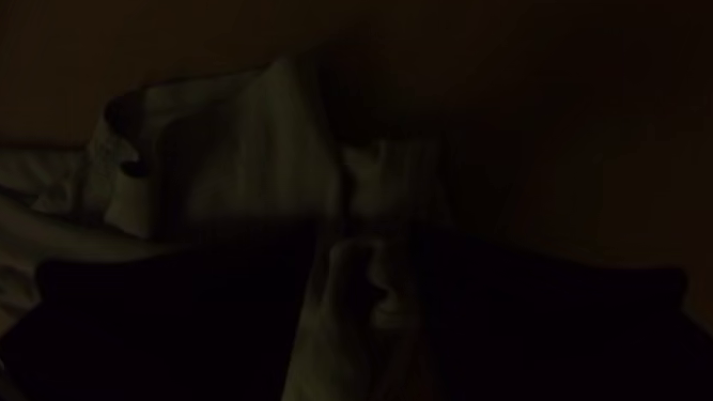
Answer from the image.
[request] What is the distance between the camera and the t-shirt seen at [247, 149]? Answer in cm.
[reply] It's 13.3 centimeters away.
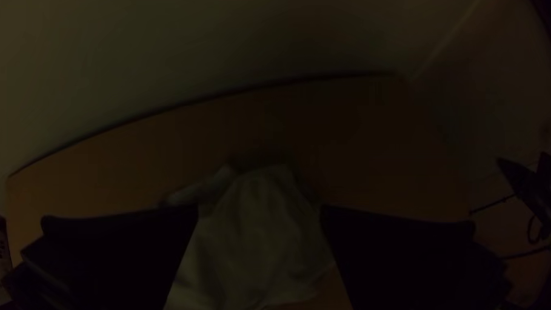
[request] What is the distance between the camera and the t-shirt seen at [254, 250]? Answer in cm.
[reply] It's 27.9 centimeters away.
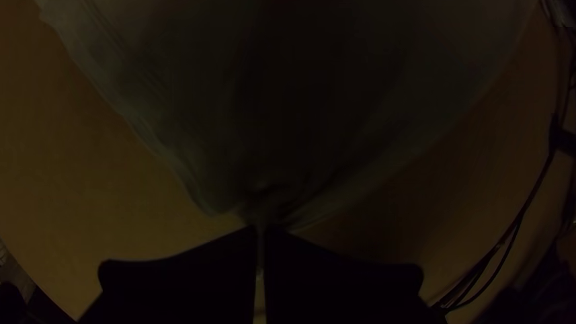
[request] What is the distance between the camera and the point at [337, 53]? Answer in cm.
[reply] It's 8.8 centimeters away.
